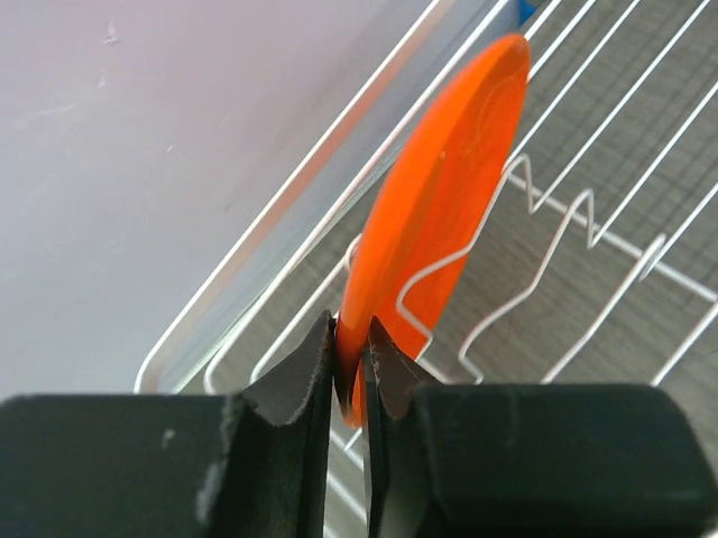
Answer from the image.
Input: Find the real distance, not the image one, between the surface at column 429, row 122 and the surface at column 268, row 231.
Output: 18.0 cm
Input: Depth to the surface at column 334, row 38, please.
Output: 21.8 cm
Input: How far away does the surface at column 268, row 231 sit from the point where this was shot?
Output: 28.3 cm
